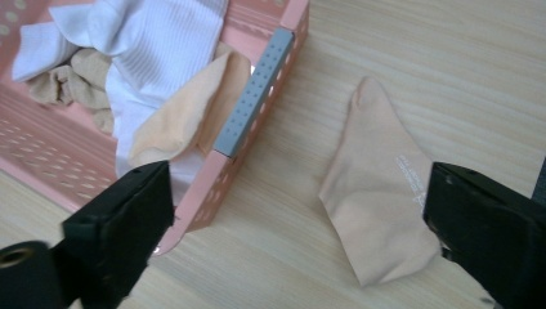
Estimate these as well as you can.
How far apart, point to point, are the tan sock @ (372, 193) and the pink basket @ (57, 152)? 25.6 cm.
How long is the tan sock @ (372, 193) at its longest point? 12.1 cm.
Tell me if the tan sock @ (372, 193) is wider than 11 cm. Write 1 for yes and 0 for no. 0
